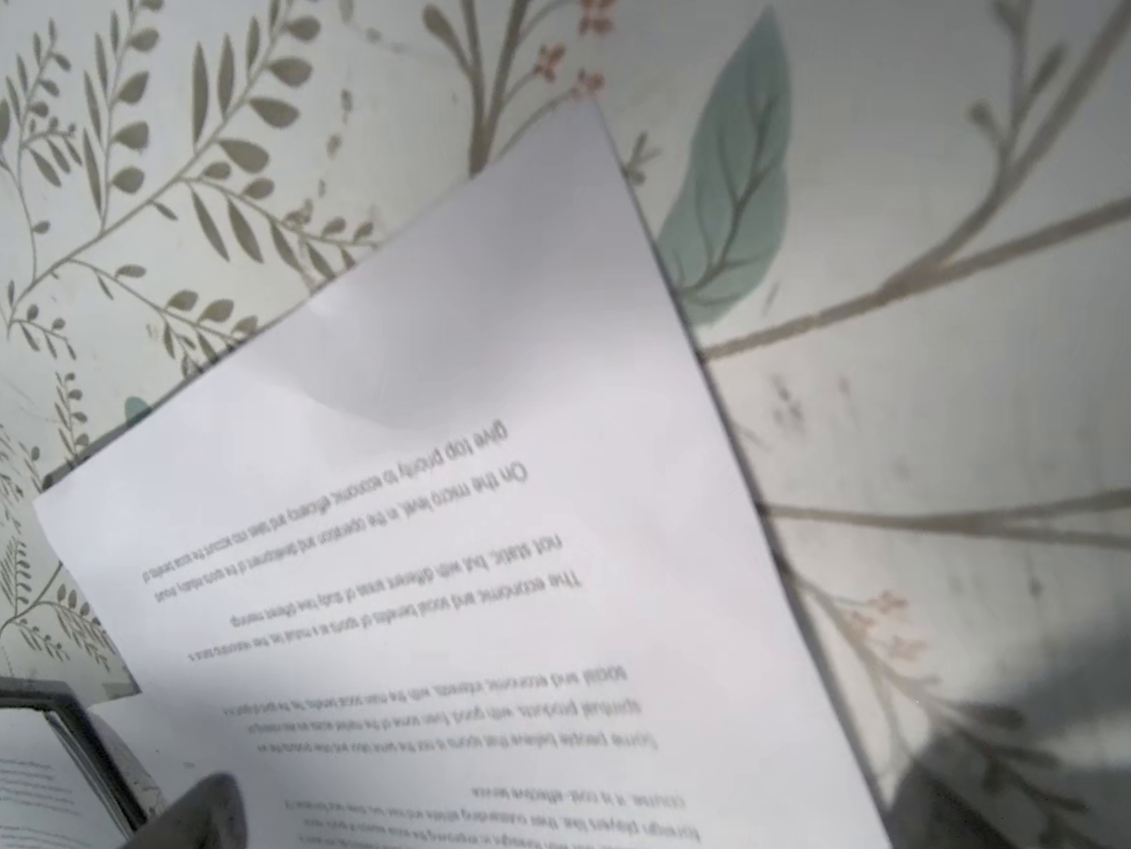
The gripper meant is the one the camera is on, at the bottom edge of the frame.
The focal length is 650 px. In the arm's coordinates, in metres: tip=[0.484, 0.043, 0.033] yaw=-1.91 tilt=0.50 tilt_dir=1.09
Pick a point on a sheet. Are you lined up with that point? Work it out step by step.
Sheet: at (420, 559)
Spot straight below the gripper: (629, 701)
Offset right in the picture ≈ -0.043 m
Offset up in the picture ≈ 0.014 m
Picture right, in the arm's axes = (cos(yaw), sin(yaw)) = (cos(-1.91), sin(-1.91)) = (-0.333, -0.943)
Picture up, in the arm's axes = (-sin(yaw), cos(yaw)) = (0.943, -0.333)
Move = offset right × picture right + offset up × picture up = -0.043 × (-0.333, -0.943) + 0.014 × (0.943, -0.333) = (0.028, 0.036) m
Target = tip + move = (0.484, 0.043) + (0.028, 0.036) = (0.512, 0.079) m
Distance to move = √(0.028² + 0.036²) = 0.046 m
Lined up (within 0.02 m)? 0.046 ≥ 0.02, so no
